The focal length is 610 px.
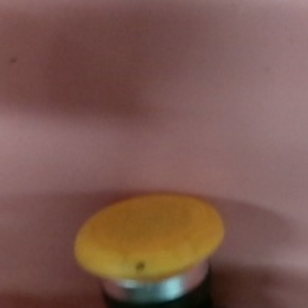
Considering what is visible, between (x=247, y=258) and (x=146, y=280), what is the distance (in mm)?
38

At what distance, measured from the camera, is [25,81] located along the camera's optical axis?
0.181 meters

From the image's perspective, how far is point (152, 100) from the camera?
0.174m

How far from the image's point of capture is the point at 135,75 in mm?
173

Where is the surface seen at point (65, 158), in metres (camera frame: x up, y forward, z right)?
(-0.001, 0.185, -0.025)

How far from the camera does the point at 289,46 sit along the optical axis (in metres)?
0.161

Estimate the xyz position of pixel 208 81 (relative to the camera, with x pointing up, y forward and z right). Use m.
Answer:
(0.020, 0.169, 0.015)

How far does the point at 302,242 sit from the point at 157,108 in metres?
0.058

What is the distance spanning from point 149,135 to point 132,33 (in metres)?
0.029

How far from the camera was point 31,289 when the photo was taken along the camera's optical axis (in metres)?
0.201

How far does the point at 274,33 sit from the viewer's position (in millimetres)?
161

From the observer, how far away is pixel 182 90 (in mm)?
171

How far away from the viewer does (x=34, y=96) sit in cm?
18.1

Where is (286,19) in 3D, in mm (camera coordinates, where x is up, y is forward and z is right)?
(36, 159, 35)

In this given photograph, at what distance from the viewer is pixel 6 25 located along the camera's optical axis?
177 mm

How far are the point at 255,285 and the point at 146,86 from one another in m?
0.068

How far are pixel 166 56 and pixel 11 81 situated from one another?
4.5 cm

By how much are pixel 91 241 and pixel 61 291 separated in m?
0.041
